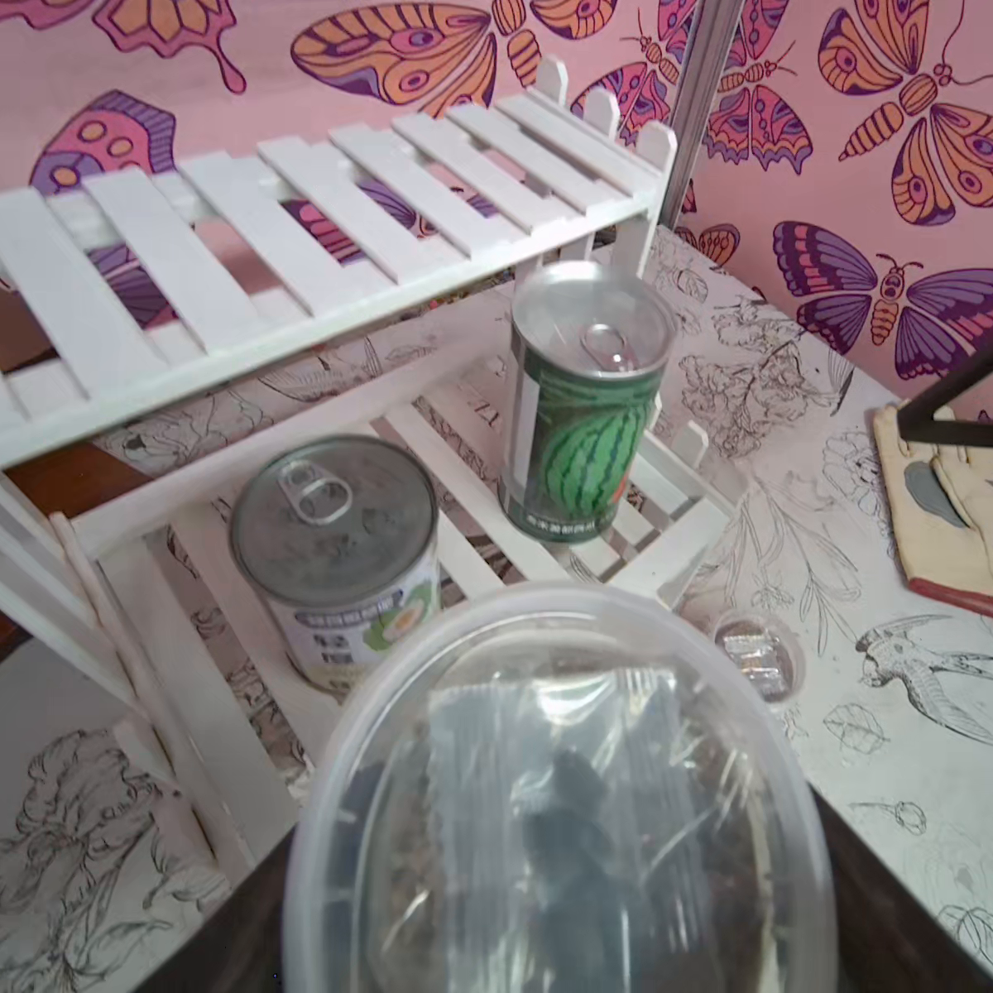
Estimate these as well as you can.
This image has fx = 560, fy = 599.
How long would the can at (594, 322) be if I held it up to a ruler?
About 135 mm
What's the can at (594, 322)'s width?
About 63 mm
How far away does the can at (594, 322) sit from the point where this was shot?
About 244 mm
